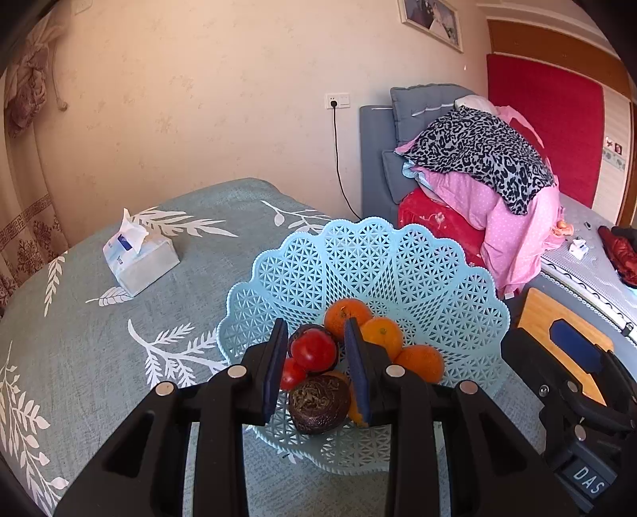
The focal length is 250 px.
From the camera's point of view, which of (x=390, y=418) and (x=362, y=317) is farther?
(x=362, y=317)

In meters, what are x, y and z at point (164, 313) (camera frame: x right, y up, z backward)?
(-0.173, -0.059, -0.237)

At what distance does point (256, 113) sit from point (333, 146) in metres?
0.511

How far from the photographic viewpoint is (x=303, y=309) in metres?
0.228

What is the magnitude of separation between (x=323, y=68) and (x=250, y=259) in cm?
128.1

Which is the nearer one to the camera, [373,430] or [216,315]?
[373,430]

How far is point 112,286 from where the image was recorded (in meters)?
0.276

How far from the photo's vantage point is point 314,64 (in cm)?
99.3

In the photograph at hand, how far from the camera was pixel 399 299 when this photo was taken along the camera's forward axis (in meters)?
0.227

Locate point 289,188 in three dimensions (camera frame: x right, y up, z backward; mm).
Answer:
(-143, 404, -1295)

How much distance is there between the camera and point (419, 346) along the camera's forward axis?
0.154 meters

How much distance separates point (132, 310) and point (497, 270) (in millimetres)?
1264

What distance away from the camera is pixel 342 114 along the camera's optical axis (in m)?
1.241

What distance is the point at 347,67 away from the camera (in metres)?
1.088

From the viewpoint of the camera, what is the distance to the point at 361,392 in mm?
75

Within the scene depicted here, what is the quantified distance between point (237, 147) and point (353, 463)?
119.7cm

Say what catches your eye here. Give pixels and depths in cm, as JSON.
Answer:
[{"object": "pale blue lattice plastic basket", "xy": [418, 271], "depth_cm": 22.2}, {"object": "round red tomato", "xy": [313, 350], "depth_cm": 15.7}]

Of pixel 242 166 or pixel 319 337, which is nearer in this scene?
pixel 319 337
